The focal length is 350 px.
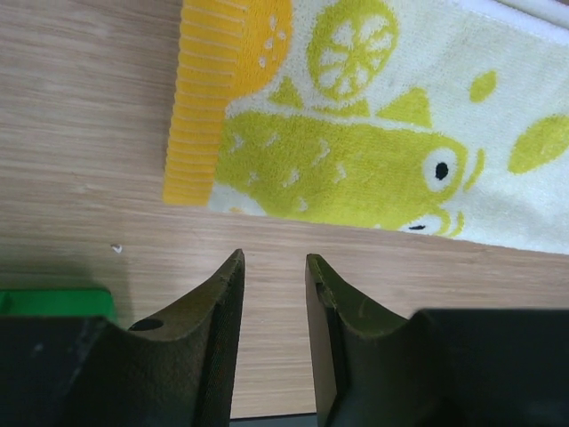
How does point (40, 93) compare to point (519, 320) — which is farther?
point (40, 93)

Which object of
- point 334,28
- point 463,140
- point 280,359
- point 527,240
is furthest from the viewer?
point 280,359

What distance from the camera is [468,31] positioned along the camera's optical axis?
0.433 ft

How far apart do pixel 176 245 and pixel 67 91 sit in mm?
93

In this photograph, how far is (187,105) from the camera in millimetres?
122

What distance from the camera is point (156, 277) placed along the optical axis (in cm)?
21.2

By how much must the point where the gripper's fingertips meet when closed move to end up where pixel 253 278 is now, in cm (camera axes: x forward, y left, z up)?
(7.7, 1.7, -2.3)

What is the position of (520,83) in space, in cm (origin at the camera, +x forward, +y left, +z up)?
(15.0, -10.2, 5.7)

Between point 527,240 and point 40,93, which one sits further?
point 527,240

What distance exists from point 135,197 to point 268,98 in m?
0.086

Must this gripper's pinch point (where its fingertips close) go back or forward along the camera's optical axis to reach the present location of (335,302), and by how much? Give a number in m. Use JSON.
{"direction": "back", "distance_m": 0.061}

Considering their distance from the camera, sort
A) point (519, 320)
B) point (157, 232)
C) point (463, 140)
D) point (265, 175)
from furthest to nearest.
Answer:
1. point (157, 232)
2. point (463, 140)
3. point (265, 175)
4. point (519, 320)

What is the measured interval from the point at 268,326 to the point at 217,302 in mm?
191

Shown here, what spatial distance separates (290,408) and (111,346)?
0.408 m

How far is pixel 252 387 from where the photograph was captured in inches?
13.24

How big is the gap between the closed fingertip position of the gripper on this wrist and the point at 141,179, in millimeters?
75

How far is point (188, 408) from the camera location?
0.202 ft

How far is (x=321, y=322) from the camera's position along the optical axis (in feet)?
0.288

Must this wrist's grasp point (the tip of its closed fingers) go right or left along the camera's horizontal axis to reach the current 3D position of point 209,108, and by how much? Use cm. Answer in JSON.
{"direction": "left", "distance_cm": 2.4}

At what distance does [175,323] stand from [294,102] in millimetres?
93

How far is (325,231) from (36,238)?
0.155m

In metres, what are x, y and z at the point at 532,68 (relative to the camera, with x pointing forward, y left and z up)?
(0.145, -0.104, 0.062)

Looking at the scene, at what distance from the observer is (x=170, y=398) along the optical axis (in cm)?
5.4

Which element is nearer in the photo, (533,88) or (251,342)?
(533,88)

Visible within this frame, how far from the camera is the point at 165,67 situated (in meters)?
0.134

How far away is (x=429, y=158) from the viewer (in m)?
0.169

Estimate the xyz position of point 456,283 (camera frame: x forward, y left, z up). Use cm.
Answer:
(26.9, -13.3, -5.3)
